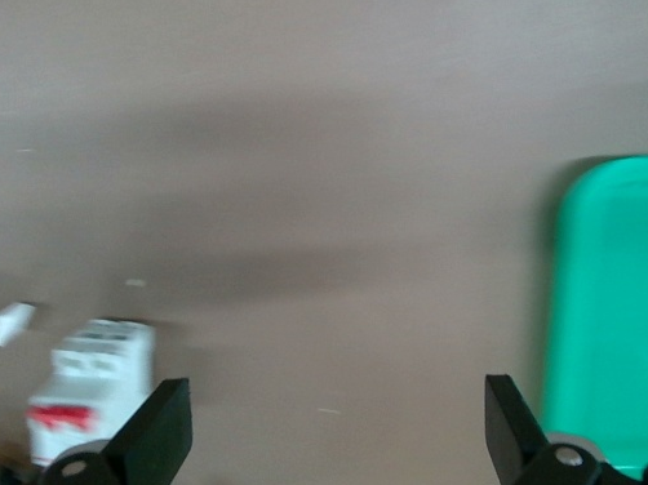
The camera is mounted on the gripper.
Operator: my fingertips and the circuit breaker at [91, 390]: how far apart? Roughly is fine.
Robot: 20 centimeters.
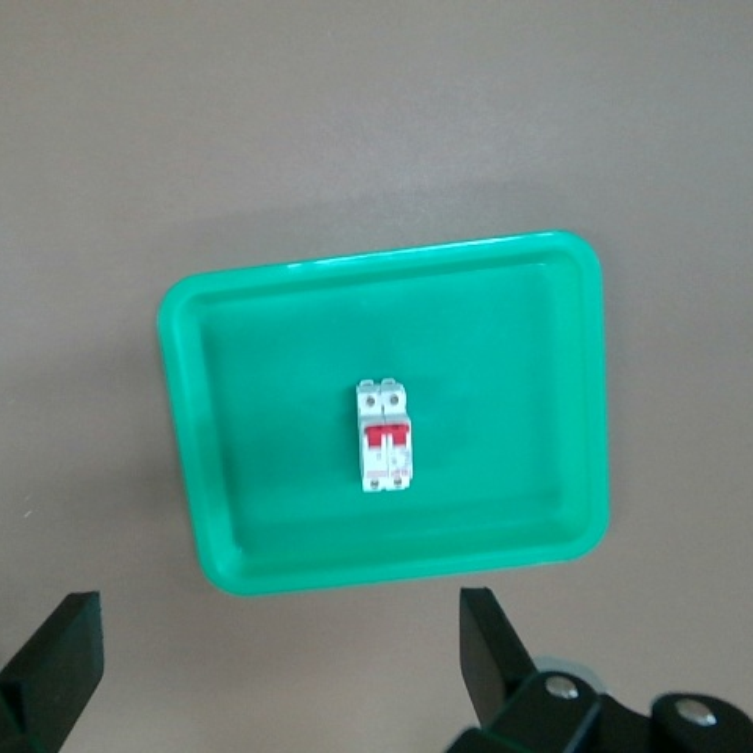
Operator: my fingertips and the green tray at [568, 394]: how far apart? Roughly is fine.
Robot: 38 centimeters.
